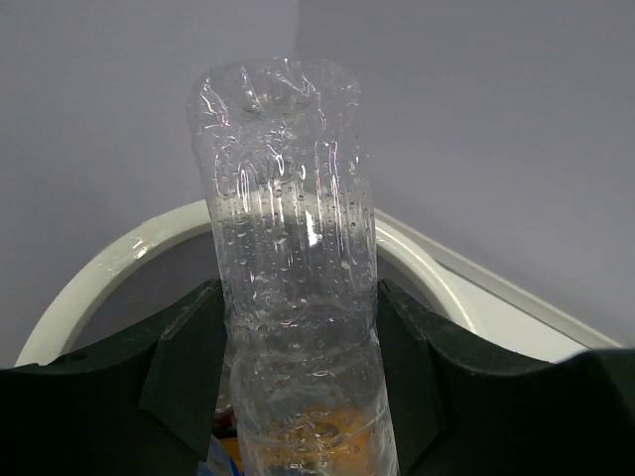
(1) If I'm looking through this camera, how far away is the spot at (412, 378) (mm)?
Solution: 95 millimetres.
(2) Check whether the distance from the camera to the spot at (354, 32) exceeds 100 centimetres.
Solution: No
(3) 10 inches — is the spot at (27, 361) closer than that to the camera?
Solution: Yes
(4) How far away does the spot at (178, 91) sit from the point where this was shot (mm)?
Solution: That's 376 millimetres.
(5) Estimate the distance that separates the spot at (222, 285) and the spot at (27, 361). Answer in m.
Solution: It's about 0.125 metres.
